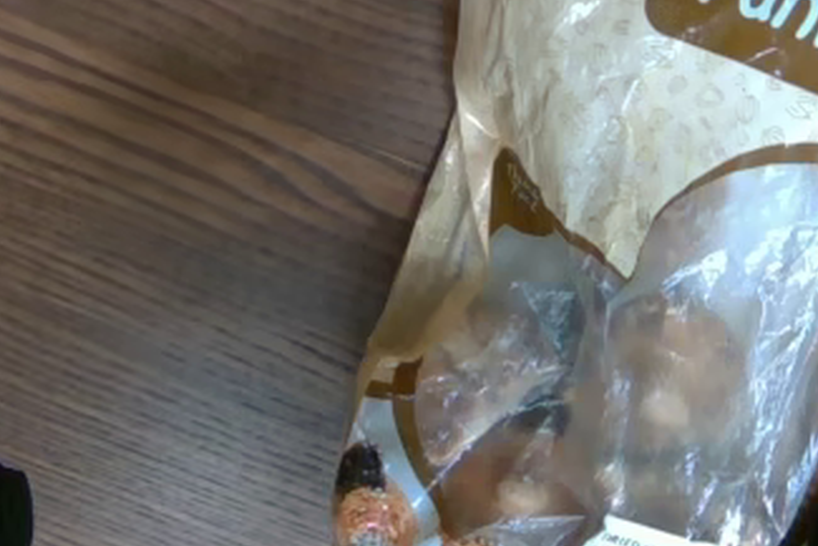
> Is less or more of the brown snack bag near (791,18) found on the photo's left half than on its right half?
less
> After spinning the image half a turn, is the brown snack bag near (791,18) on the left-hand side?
yes
